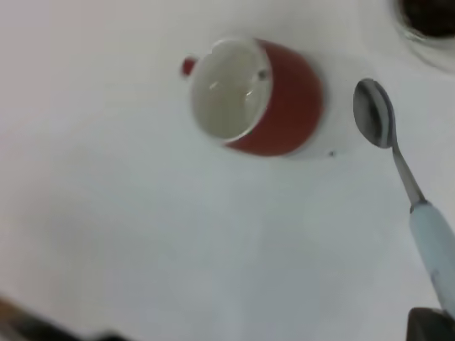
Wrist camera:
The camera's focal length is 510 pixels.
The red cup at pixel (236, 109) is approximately 11.0 cm in width.
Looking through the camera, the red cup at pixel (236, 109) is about 43.3 cm away.
